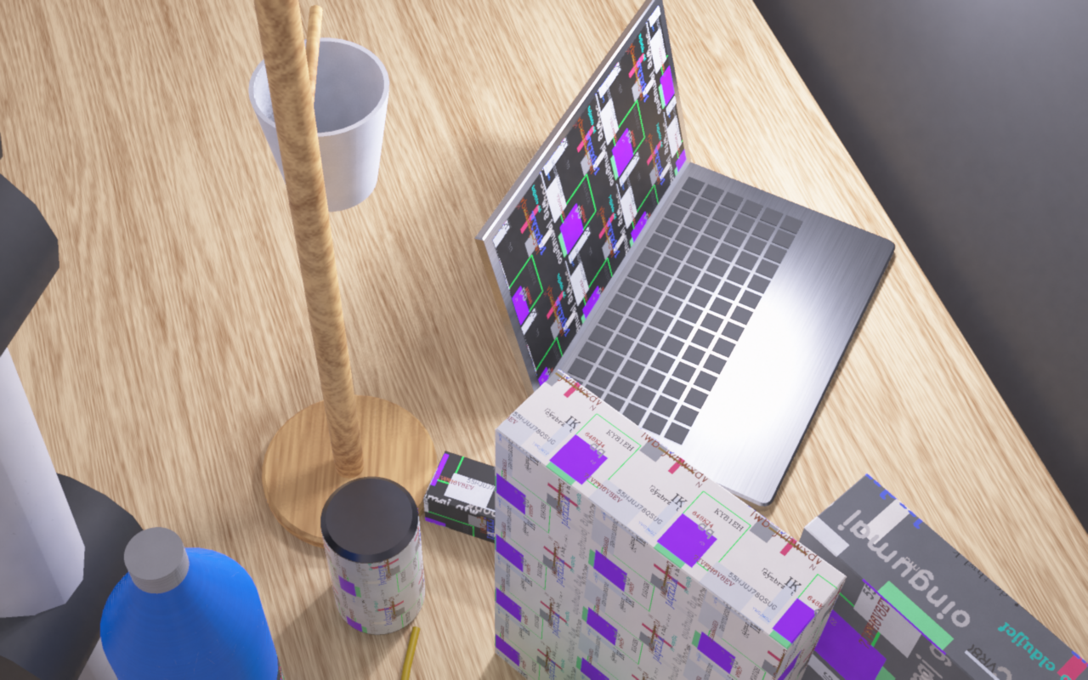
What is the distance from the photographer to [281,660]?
1029 millimetres

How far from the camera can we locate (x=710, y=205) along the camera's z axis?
1277mm

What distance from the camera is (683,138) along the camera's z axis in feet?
4.213

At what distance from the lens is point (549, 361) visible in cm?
114.8

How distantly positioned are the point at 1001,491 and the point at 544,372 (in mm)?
373

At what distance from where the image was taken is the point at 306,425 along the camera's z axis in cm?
112.9

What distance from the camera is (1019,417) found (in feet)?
3.982

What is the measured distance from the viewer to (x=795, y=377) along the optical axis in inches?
46.12

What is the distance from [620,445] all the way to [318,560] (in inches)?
14.75

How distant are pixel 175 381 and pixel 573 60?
0.506 meters

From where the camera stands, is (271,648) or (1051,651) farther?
(271,648)

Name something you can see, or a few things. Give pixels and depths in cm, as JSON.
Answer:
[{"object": "box", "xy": [638, 558], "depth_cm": 76.9}, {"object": "laptop", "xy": [675, 277], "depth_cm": 122.9}]

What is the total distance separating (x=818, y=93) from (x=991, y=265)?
312 millimetres

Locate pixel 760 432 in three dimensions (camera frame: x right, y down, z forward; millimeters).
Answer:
(172, 73, 1140)

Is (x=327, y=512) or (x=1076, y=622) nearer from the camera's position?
(x=327, y=512)

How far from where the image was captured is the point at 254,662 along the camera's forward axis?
80.2 cm

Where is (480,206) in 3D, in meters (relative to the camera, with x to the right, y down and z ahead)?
(-0.057, -0.120, 1.286)

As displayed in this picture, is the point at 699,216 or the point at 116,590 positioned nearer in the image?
the point at 116,590
